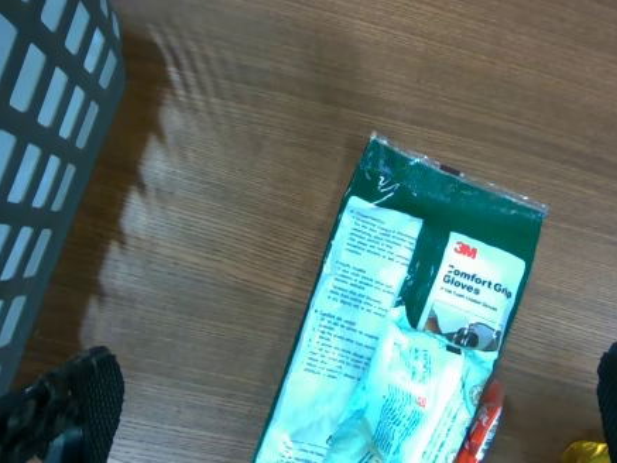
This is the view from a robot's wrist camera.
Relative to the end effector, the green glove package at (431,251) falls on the right.
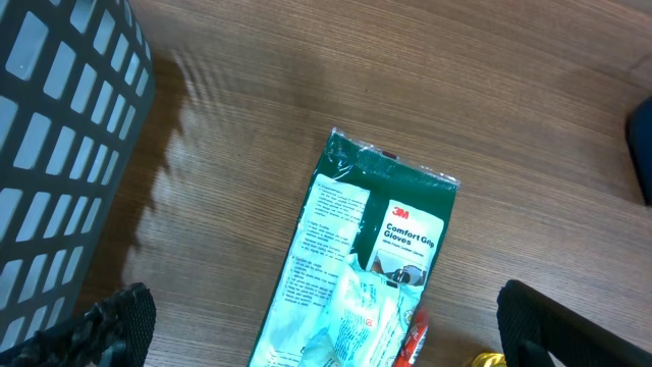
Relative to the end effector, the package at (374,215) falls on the right.
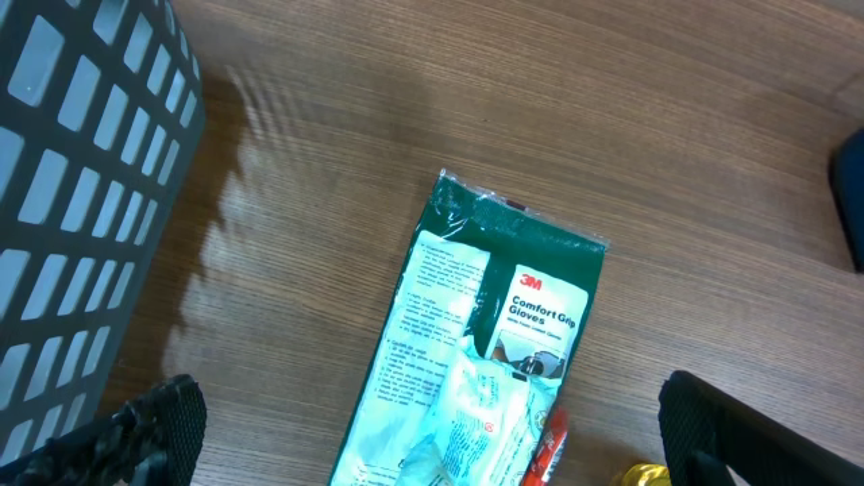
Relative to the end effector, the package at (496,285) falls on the right.
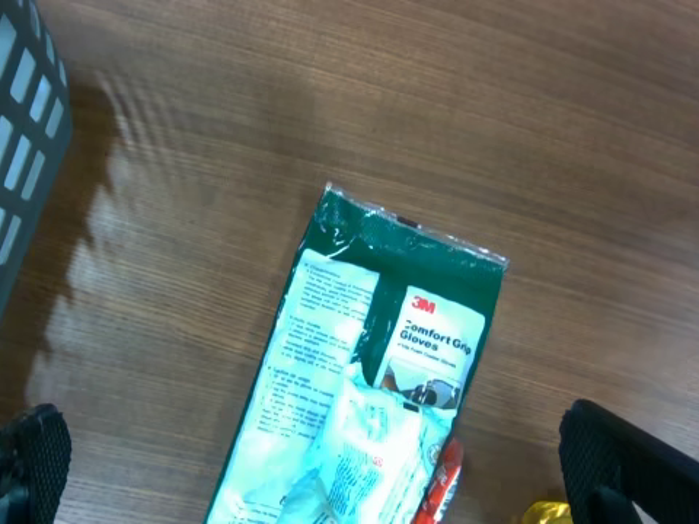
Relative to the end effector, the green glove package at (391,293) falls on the right.
